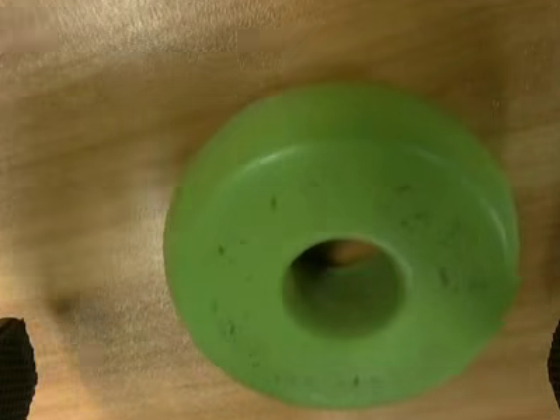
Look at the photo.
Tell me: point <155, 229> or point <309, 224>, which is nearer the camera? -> point <309, 224>
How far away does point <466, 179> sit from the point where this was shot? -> approx. 71 mm
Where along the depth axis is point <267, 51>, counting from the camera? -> approx. 81 mm
